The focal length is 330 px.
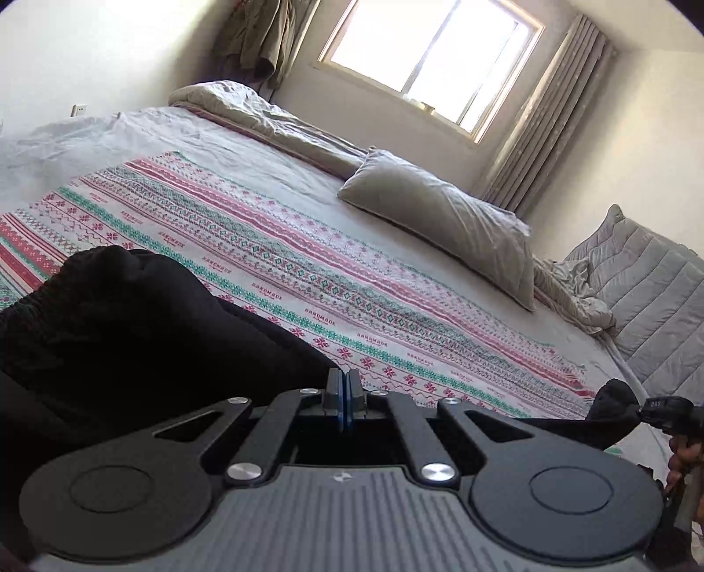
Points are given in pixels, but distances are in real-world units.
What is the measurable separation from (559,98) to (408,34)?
1.213 meters

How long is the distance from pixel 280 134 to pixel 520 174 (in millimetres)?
1943

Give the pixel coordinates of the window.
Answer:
(423, 57)

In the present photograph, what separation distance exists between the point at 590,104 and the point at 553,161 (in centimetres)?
66.5

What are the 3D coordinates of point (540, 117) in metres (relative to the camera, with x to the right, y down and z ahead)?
(1.461, -1.372, 1.803)

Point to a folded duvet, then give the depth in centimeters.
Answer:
(247, 110), 91.9 centimeters

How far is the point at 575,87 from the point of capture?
5.268 feet

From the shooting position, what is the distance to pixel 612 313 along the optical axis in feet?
3.261

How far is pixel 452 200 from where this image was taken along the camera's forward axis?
812 millimetres

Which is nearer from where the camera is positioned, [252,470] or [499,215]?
[252,470]

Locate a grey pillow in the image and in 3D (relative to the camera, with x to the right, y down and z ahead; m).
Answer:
(440, 216), at (0.250, -0.222, 0.787)

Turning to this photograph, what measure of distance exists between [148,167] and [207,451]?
1.785ft

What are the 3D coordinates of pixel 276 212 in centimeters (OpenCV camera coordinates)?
(-10.8, -15.2, 52.6)

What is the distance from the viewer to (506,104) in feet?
6.282

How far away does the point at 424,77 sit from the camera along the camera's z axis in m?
1.949

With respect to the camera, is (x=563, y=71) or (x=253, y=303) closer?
(x=253, y=303)

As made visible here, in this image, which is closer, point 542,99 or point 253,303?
point 253,303

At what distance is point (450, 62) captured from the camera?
73.11 inches

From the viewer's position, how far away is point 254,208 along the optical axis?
0.497m

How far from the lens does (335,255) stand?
1.660 ft
